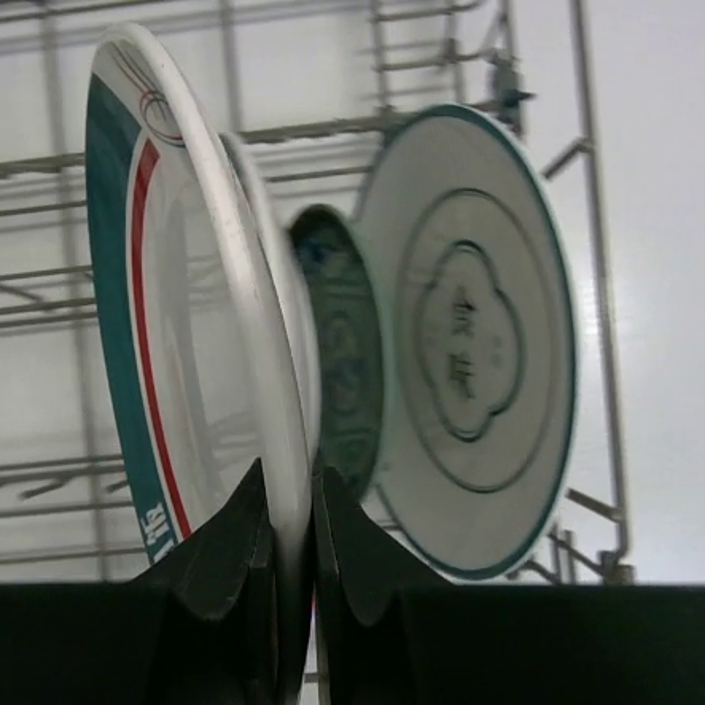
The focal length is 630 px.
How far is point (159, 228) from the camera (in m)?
0.217
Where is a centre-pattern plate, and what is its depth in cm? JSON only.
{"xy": [468, 342], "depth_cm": 27.3}
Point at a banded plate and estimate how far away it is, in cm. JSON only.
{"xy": [120, 317], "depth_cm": 25.8}
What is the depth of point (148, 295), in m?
0.239
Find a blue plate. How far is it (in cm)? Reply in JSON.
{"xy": [339, 342], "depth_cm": 26.7}
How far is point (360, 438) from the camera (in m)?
0.262
